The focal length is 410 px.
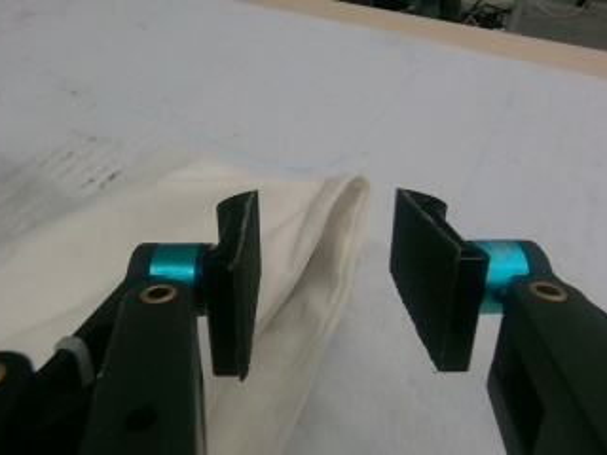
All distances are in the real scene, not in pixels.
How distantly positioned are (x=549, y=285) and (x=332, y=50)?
32.5cm

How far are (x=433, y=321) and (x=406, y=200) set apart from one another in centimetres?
2.9

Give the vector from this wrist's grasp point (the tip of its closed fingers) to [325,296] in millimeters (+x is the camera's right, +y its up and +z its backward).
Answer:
(6, -25, -74)

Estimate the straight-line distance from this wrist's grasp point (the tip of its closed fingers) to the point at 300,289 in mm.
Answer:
81

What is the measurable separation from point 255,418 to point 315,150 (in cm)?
16.6

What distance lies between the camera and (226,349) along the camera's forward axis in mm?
83

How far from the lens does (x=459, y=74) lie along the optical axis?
319 mm

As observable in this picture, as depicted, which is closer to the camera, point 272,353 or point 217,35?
point 272,353

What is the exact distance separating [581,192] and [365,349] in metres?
0.157

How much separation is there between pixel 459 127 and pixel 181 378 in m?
0.266

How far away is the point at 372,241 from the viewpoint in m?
0.214

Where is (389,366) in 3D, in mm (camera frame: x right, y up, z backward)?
(35, -57, -170)

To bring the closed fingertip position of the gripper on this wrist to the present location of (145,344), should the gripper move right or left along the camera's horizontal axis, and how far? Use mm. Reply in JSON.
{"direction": "left", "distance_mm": 27}

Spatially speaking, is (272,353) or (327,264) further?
(327,264)

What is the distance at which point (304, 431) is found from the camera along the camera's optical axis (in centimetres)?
15.4

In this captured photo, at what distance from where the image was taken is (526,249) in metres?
0.082

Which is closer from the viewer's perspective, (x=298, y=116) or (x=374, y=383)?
(x=374, y=383)

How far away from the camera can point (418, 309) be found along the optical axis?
0.307 feet

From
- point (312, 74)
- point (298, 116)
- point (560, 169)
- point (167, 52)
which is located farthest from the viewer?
point (167, 52)

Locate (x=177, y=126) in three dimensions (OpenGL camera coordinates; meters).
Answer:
(-0.089, 0.072, -0.287)

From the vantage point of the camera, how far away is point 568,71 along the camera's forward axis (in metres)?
0.318

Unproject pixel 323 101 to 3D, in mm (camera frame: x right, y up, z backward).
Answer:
(14, 92, -301)

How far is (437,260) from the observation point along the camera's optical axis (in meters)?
0.085

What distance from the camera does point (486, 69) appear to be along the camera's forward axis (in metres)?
0.323

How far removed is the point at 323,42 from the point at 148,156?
0.194 meters

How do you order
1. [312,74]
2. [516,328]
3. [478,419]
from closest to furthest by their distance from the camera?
1. [516,328]
2. [478,419]
3. [312,74]

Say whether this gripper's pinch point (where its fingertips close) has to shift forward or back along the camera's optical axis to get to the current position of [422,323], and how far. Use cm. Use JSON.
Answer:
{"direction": "back", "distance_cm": 2.1}
